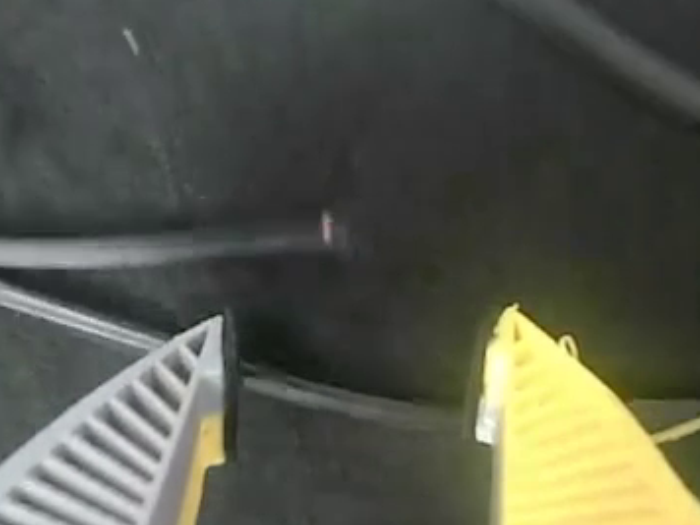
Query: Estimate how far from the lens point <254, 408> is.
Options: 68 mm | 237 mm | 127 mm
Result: 127 mm
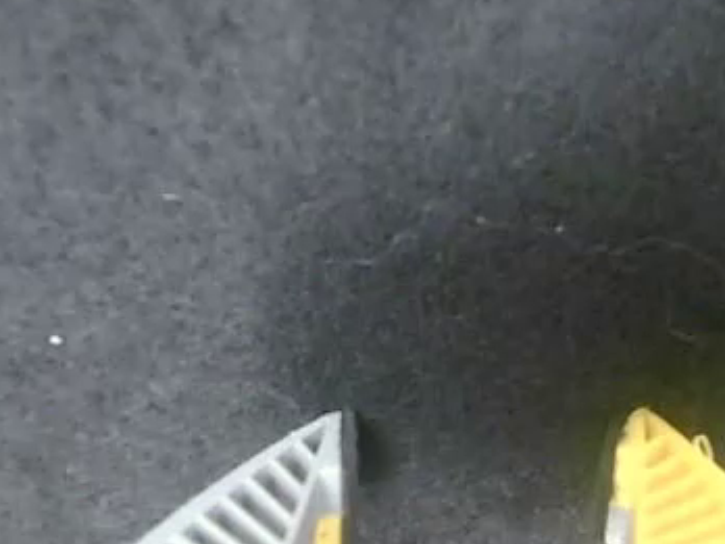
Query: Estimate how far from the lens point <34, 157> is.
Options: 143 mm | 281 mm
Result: 143 mm
